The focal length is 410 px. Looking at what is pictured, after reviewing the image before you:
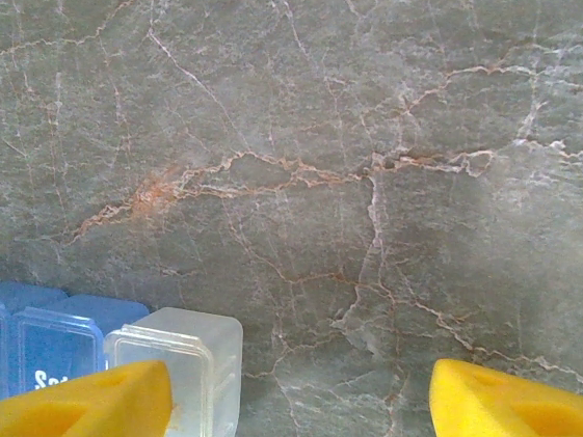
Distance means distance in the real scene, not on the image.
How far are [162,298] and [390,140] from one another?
3.02 inches

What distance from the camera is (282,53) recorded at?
0.101 meters

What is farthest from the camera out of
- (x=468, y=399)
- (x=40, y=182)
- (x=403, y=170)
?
(x=40, y=182)

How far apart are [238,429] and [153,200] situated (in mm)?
70

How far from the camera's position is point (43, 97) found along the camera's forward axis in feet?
0.401

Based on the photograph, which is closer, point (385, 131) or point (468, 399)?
point (468, 399)

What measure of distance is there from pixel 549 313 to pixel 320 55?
81 mm

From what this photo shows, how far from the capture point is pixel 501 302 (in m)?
0.093

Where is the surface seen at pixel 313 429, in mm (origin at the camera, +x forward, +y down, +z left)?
(109, 58, -6)

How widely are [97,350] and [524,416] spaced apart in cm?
9.3

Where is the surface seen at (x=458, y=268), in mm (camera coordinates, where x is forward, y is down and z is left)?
(95, 12, -40)

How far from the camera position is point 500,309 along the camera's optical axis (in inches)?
3.67

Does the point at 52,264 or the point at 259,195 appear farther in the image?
the point at 52,264

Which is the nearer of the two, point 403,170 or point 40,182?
point 403,170

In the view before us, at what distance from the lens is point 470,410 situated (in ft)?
0.239

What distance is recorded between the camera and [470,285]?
94mm

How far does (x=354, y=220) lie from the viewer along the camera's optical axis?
0.100 meters

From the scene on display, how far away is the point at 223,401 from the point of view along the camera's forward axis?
0.101 metres

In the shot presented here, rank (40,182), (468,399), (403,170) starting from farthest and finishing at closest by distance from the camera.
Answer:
(40,182) → (403,170) → (468,399)

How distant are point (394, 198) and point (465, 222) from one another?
0.056ft

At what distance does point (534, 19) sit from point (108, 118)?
11.0cm

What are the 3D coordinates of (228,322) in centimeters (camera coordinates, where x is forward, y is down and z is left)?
(10.9, 2.8, 1.7)

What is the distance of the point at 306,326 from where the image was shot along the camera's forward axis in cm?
10.7
